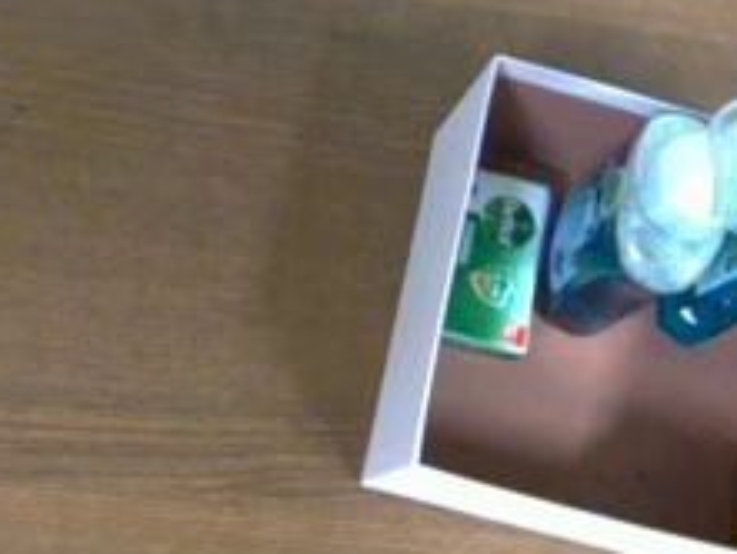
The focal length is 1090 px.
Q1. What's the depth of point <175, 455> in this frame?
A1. About 0.507 m.

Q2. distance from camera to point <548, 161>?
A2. About 0.565 m.

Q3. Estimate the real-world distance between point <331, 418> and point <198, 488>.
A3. About 0.074 m.

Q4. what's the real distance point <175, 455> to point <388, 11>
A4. About 0.266 m.

